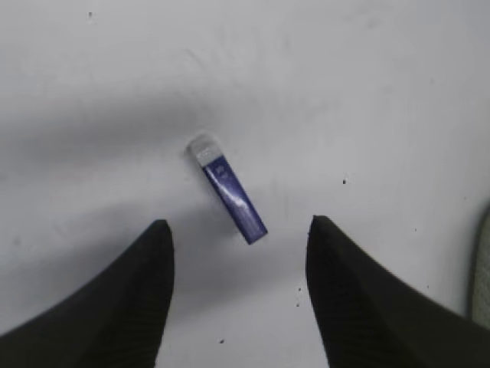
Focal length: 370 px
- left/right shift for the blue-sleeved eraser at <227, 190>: 6mm to the left.
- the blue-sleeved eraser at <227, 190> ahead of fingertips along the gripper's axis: 44mm.
